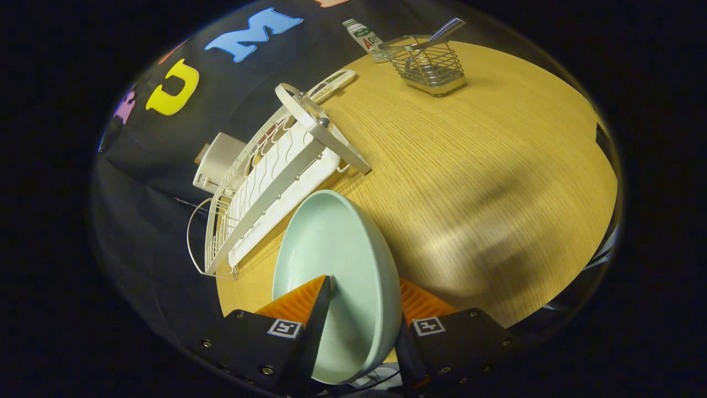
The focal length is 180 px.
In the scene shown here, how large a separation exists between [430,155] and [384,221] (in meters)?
0.091

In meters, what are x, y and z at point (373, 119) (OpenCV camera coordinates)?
(0.024, -0.154, 0.248)

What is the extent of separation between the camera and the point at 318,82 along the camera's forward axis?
576 mm

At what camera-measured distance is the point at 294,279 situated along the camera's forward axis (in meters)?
0.195

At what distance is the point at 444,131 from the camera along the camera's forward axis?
16.8 centimetres

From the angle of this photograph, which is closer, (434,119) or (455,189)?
(455,189)

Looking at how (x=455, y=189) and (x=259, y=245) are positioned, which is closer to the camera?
(x=455, y=189)

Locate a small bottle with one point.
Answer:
(364, 37)

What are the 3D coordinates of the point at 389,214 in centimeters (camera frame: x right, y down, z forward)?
(2.9, 0.9, 16.7)

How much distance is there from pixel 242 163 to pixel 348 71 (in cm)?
43.2

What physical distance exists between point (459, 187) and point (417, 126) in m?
0.109

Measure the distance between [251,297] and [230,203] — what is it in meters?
0.326

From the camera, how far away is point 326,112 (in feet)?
1.150

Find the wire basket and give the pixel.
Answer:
(431, 66)

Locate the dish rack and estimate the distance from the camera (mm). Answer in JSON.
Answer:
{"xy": [276, 177], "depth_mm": 155}

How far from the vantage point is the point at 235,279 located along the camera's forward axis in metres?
0.311

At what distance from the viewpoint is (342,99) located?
13.43 inches

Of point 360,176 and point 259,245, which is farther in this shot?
point 259,245

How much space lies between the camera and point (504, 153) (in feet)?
0.393

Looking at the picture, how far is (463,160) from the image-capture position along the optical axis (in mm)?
144

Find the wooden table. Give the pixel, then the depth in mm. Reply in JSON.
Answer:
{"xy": [469, 182], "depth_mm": 133}

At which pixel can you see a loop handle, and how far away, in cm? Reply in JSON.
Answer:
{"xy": [298, 102], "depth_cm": 14.7}

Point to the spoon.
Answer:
(442, 33)
